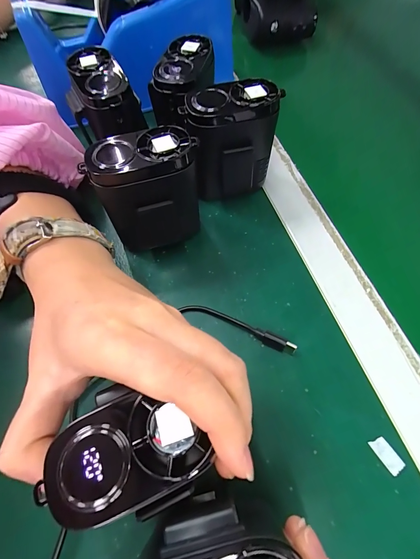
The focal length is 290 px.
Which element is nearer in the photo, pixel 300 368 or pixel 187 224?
pixel 300 368

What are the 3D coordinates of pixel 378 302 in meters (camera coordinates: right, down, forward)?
(0.127, 0.018, 0.218)

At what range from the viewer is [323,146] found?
1.02 meters

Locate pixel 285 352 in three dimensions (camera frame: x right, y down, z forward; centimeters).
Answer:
(5.3, 5.1, 20.2)

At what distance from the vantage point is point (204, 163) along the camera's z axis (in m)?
0.22

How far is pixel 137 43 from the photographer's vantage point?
301mm

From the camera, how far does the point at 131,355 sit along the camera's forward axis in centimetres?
10.6

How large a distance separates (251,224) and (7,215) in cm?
17.9

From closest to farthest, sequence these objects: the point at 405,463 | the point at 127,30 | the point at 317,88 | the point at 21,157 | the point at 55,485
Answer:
1. the point at 55,485
2. the point at 405,463
3. the point at 21,157
4. the point at 127,30
5. the point at 317,88

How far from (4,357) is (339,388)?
0.24 meters

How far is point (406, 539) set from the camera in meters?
0.16

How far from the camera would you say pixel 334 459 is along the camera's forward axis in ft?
0.57

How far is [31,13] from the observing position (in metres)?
0.24

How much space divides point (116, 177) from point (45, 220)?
0.05m

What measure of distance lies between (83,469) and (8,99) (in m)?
0.22

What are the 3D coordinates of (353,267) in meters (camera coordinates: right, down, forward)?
(0.116, -0.009, 0.232)

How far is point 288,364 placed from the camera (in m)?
0.20

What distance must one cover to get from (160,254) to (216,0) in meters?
0.28

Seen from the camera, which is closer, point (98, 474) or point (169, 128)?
point (98, 474)

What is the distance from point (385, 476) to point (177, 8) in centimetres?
41.8

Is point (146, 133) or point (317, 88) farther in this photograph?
point (317, 88)

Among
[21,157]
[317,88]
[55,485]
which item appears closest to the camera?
[55,485]

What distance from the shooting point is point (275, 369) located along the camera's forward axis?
0.20 m
